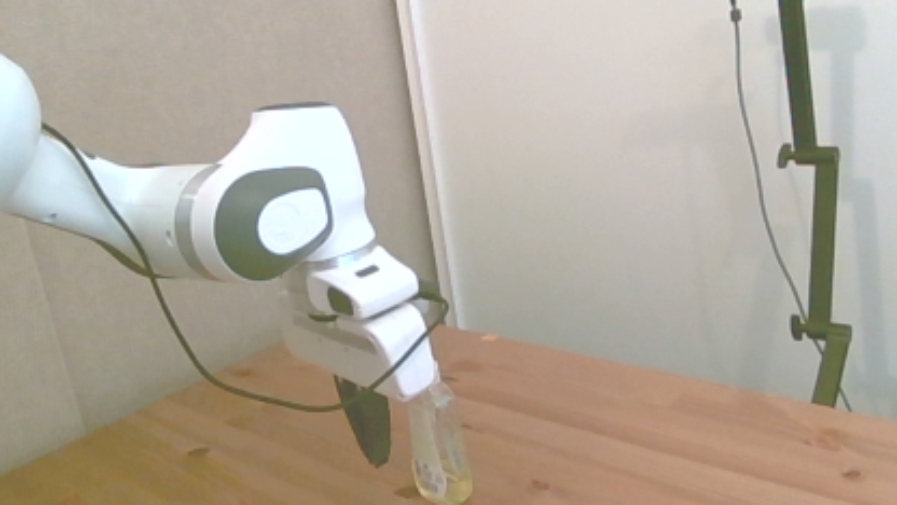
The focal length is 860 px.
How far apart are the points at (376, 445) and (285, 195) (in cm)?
27.8
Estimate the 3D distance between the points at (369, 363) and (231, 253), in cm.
17.0
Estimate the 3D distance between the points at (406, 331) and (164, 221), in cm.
21.0
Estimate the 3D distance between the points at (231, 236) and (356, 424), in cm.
26.5
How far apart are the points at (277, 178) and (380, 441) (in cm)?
28.9
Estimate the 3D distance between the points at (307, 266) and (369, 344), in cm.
8.5
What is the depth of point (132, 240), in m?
0.686
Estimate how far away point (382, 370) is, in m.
0.724
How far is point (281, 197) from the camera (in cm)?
65.0
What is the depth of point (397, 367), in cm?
70.3
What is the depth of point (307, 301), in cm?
73.8
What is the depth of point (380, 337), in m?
0.698
